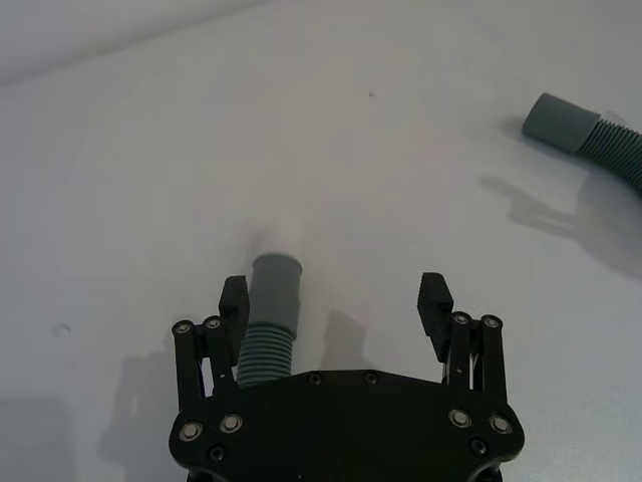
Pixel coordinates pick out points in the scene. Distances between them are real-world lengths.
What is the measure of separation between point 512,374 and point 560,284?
0.227 ft

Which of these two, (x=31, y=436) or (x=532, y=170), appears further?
(x=532, y=170)

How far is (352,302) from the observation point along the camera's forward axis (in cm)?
20.6

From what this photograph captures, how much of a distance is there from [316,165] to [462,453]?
201 millimetres

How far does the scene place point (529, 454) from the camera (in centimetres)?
17.2

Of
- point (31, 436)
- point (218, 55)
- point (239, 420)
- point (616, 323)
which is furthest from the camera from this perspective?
point (218, 55)

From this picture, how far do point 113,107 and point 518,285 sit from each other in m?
0.28

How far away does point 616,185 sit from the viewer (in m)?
0.28

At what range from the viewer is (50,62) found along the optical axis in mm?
277

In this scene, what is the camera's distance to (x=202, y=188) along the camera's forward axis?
0.775 feet

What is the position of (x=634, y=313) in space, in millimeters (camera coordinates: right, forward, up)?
(176, 219, -40)

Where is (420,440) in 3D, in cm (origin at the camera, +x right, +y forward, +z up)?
(2.3, 8.9, -4.5)

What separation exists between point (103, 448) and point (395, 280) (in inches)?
6.06

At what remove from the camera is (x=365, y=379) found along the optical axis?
10.5 cm

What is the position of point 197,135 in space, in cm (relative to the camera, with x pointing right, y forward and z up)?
(-8.2, 26.1, 7.1)

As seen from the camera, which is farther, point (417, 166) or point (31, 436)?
point (417, 166)

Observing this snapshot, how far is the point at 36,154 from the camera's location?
23.6cm

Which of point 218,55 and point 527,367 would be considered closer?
point 527,367

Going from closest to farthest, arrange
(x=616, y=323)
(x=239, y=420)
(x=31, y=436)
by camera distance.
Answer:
1. (x=239, y=420)
2. (x=31, y=436)
3. (x=616, y=323)

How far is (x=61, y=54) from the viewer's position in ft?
0.92

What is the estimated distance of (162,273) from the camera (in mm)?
202

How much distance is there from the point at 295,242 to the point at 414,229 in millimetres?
73

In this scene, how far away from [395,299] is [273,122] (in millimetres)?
151
